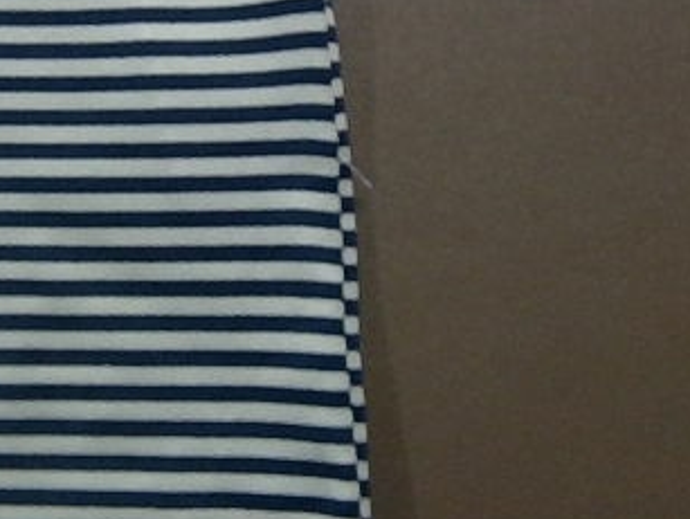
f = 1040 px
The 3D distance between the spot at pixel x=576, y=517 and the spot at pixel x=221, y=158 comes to 9.4 centimetres.
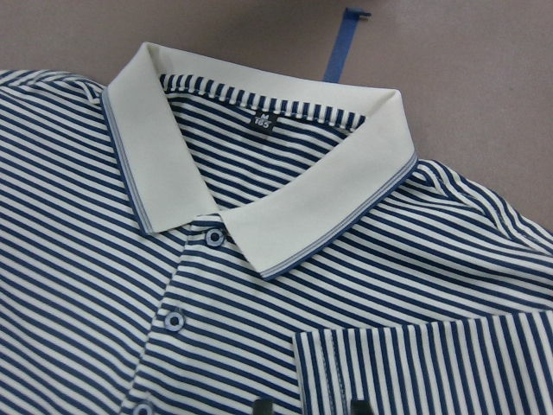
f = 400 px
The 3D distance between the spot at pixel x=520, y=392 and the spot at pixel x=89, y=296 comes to 22.9 centimetres.
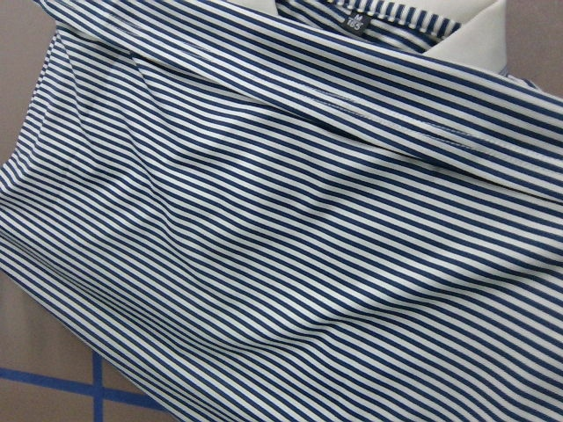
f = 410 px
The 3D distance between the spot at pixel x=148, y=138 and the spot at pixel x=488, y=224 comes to 24.3 centimetres.
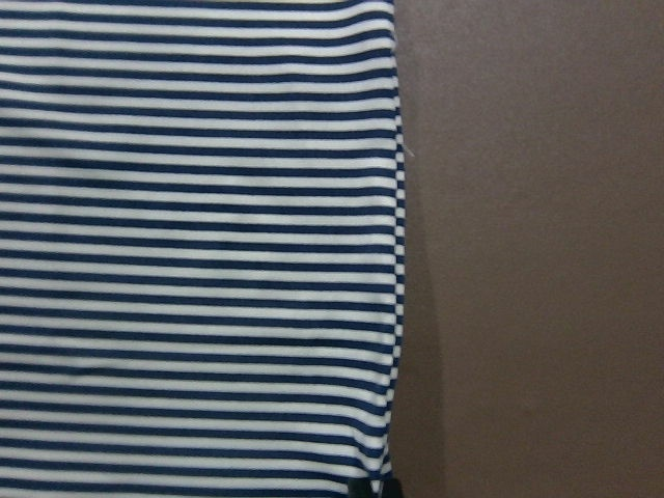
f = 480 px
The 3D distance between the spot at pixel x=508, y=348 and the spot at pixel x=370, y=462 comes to 6.0 centimetres.
